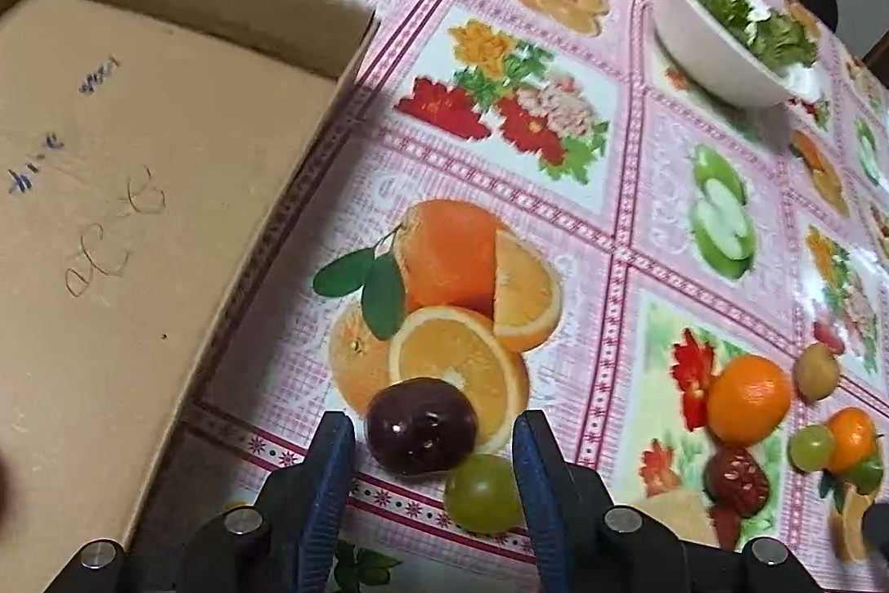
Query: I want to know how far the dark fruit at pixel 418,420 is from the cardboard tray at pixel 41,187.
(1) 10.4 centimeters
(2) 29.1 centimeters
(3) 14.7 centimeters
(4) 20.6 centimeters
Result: (3) 14.7 centimeters
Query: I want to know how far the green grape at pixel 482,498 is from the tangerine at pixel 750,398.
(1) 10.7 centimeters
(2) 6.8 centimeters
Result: (1) 10.7 centimeters
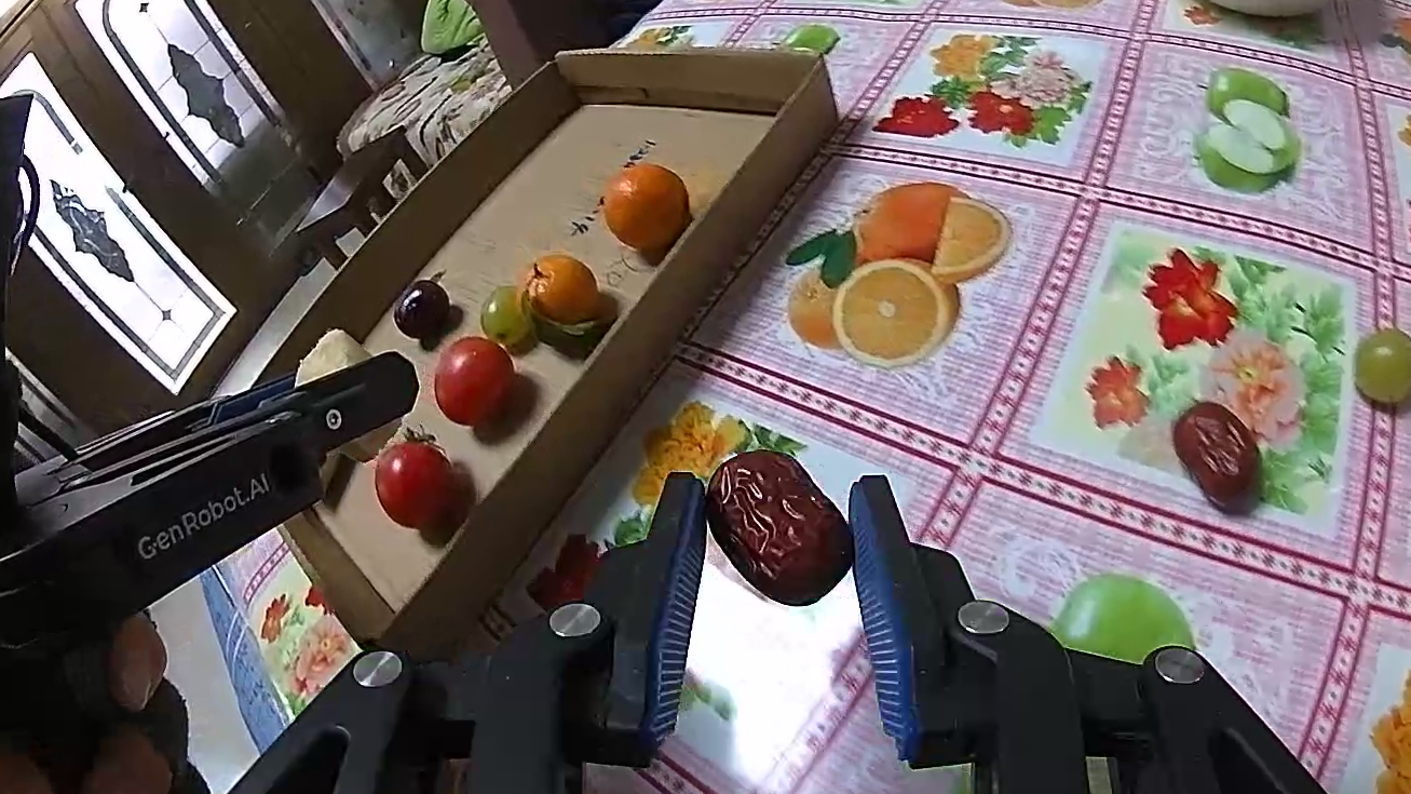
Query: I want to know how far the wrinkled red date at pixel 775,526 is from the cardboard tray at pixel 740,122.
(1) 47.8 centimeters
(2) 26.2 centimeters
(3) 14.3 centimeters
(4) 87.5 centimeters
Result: (2) 26.2 centimeters
